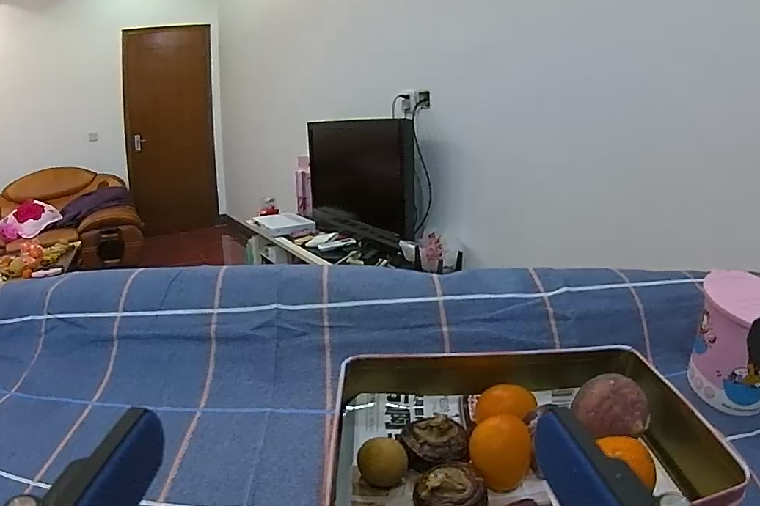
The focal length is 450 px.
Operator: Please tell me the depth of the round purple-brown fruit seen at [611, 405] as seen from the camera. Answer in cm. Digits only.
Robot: 21.4
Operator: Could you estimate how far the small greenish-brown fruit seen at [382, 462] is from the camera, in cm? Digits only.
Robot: 21.9
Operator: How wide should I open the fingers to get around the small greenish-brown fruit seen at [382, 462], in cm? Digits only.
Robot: 2.7
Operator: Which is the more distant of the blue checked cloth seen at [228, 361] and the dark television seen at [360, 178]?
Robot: dark television
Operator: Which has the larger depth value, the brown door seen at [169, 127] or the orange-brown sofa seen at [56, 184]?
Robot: brown door
